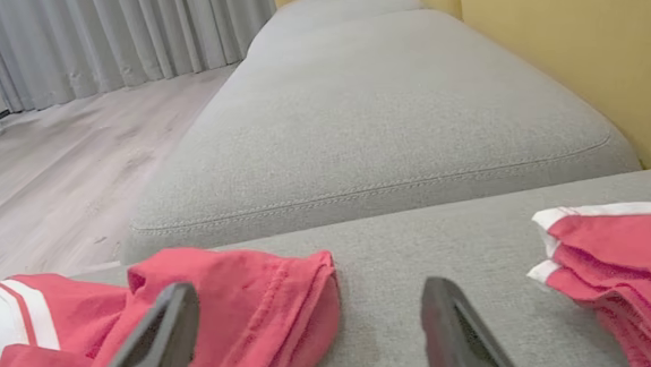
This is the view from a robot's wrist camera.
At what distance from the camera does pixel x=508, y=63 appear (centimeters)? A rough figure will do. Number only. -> 82
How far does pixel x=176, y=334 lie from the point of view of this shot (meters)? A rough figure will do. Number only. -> 0.09
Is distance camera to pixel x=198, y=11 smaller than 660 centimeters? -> Yep
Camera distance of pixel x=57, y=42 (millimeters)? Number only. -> 3668
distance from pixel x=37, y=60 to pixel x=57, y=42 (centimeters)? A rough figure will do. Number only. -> 19
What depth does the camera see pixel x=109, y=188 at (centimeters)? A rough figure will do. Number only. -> 184
